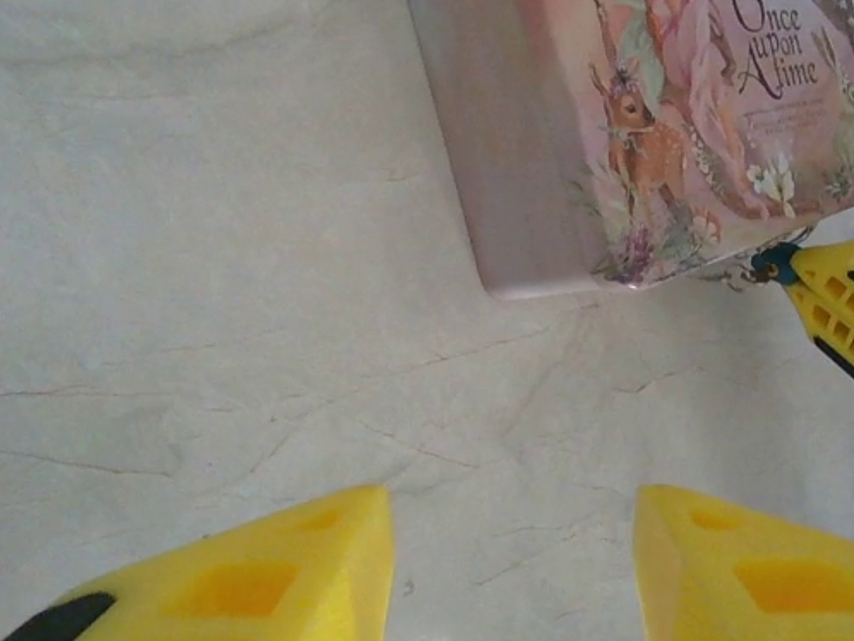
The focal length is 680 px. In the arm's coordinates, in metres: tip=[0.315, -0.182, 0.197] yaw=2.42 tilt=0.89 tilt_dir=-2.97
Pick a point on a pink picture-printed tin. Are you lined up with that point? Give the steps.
Pink picture-printed tin: at (642, 41)
Going straight down, the gripper lands at: (193, 450)
Error right in the picture ~ 0.132 m
Error up in the picture ~ 0.155 m
Picture right, in the arm's axes = (cos(yaw), sin(yaw)) = (cos(2.42), sin(2.42)) = (-0.751, 0.661)
Picture up, in the arm's axes = (-sin(yaw), cos(yaw)) = (-0.661, -0.751)
Move = error right * picture right + error up * picture up = 0.132 * (-0.751, 0.661) + 0.155 * (-0.661, -0.751) = (-0.202, -0.029) m
Goal = tip + move = (0.315, -0.182) + (-0.202, -0.029) = (0.113, -0.211) m
Distance to move = sqrt((-0.202)**2 + (-0.029)**2) = 0.204 m
Lined up (within 0.02 m)? 0.204 >= 0.02, so no
